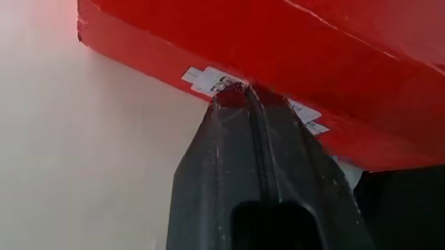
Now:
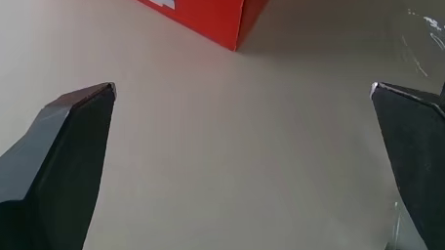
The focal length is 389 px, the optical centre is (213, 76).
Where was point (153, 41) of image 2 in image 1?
out of view
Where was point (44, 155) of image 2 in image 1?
on the gripper
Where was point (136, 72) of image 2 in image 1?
out of view
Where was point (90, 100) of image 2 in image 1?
on the gripper
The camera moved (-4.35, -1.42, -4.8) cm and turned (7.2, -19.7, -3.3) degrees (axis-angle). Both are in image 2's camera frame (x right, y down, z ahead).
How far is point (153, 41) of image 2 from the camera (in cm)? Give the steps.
Same point in image 1: out of view, so can't triangulate
Depth by eye ≈ 24.4 cm
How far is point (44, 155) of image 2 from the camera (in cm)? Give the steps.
Same point in image 1: it moves with the camera, so can't triangulate
Depth by eye ≈ 6.6 cm
